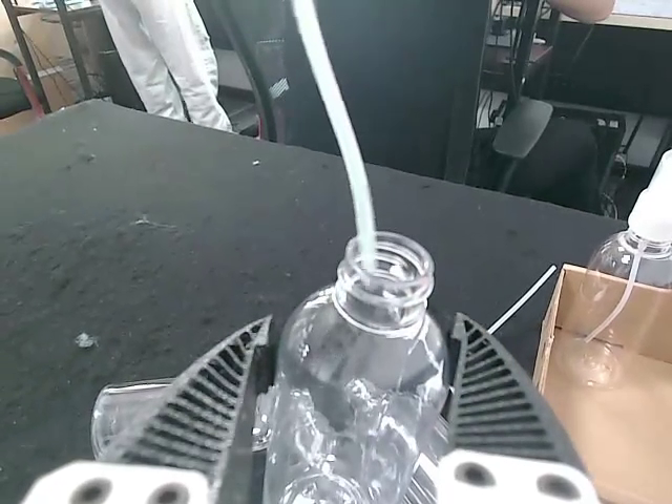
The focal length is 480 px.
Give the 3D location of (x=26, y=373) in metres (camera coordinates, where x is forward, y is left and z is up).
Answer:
(0.310, 0.196, -0.082)

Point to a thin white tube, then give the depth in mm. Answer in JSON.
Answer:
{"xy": [522, 299], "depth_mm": 349}

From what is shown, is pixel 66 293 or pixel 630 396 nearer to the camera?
pixel 630 396

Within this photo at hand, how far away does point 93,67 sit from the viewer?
2126mm

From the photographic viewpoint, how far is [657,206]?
0.246 meters

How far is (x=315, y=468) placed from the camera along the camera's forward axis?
4.99 inches

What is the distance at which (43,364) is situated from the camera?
0.316 metres

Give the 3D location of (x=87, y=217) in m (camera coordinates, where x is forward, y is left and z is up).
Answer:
(0.461, 0.233, 0.028)

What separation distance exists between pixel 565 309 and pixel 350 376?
0.810ft

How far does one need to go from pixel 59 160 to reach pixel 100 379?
362 millimetres

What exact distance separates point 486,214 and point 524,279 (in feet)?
0.297

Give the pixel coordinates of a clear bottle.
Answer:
(362, 368)

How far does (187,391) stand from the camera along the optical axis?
0.323 ft

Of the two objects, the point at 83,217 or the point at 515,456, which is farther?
the point at 83,217

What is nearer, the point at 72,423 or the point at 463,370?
the point at 463,370

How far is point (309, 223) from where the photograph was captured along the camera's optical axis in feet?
1.445

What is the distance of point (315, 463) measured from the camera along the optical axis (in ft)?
0.414

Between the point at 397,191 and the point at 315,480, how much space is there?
14.79 inches

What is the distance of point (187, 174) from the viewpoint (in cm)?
52.5
